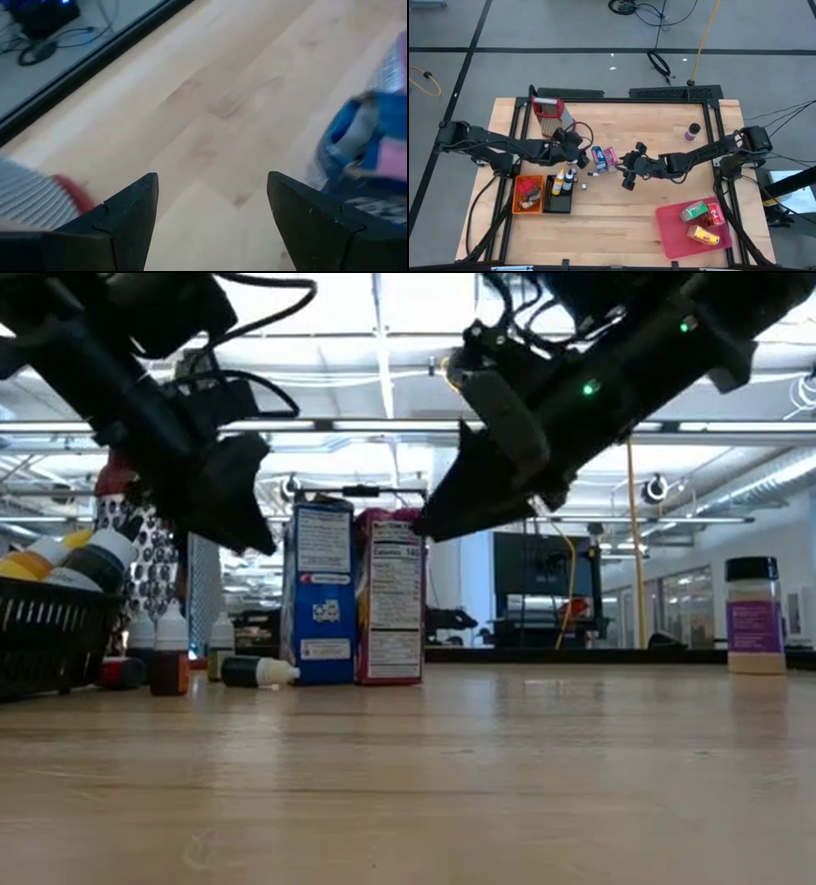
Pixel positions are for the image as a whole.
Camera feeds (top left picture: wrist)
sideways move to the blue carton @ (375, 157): Right: 5.4 centimetres
